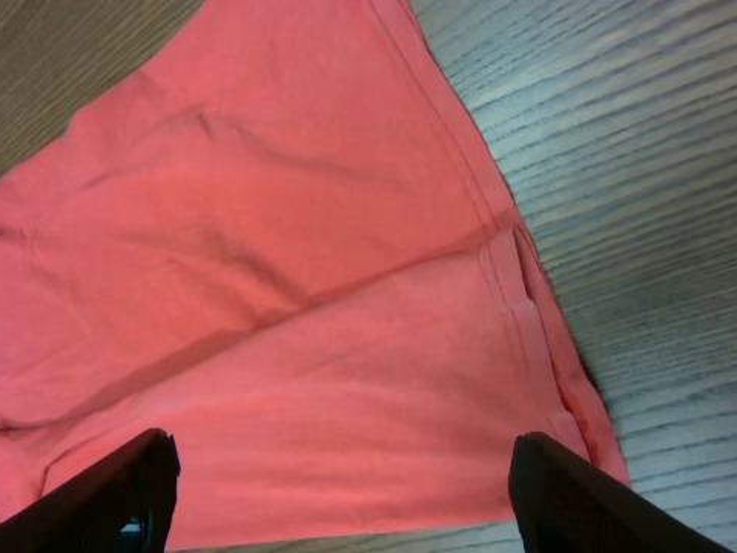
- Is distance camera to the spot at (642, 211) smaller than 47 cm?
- Yes
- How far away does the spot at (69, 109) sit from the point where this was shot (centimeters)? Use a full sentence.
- In this image, the depth of the spot at (69, 109) is roughly 35.0 cm.
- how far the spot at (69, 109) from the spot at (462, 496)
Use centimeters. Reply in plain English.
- Straight-line distance, the spot at (69, 109) to the spot at (462, 496): 37.6 cm.
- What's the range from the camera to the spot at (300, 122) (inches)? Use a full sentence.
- Seen from the camera, the spot at (300, 122) lies at a depth of 11.3 in.
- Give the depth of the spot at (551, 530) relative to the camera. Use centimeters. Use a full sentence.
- Along the camera's viewing axis, the spot at (551, 530) is 8.2 cm out.
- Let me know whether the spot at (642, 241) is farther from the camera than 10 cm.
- Yes
